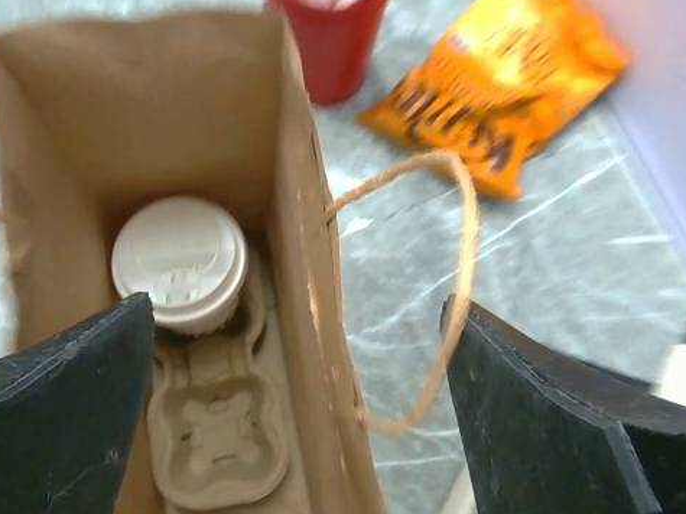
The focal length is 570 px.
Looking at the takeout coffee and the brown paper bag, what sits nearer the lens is the brown paper bag.
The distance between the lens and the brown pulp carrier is 476 mm.
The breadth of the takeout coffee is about 90 mm.
